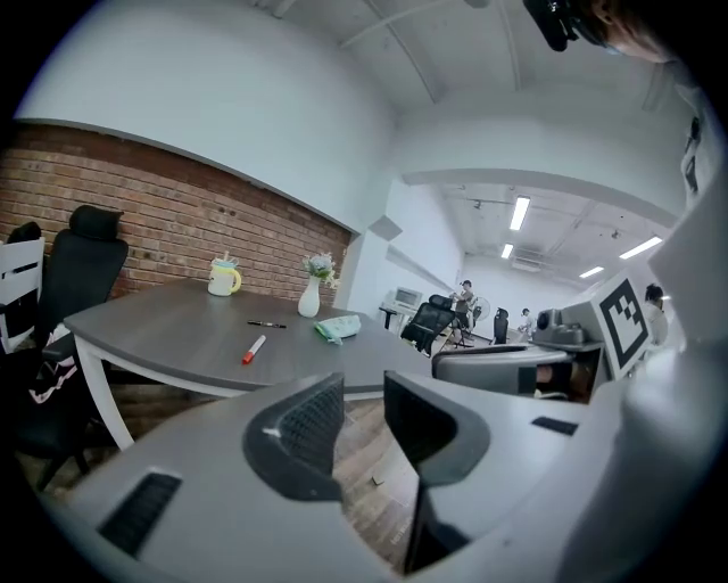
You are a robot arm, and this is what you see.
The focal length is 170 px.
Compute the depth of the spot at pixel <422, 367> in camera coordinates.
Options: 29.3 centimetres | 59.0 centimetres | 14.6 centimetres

59.0 centimetres

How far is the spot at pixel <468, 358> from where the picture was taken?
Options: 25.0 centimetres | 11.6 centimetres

11.6 centimetres

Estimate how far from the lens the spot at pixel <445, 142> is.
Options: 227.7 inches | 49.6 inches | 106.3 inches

49.6 inches

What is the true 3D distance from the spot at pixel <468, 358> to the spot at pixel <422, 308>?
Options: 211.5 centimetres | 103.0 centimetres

211.5 centimetres

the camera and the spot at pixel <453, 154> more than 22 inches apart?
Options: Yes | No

Yes

